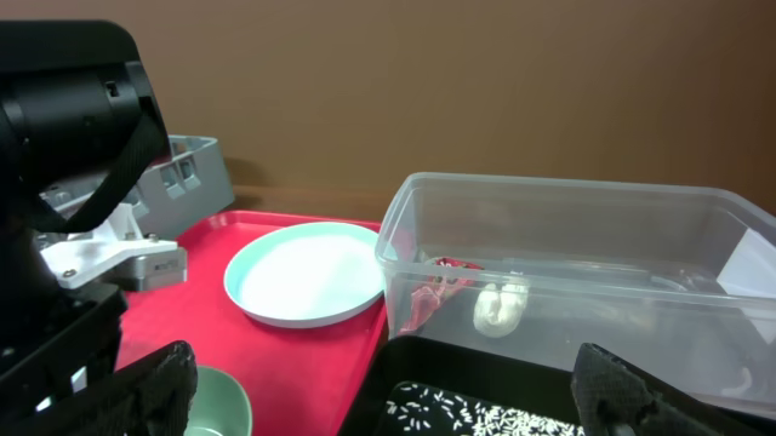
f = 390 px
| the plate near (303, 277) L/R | left |
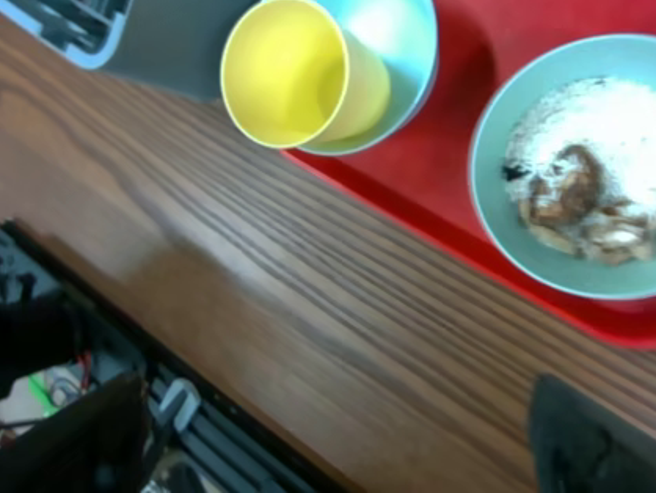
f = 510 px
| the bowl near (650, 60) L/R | right |
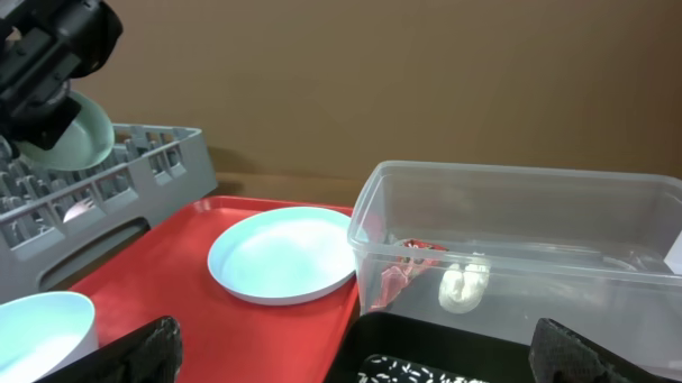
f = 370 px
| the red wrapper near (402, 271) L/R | right |
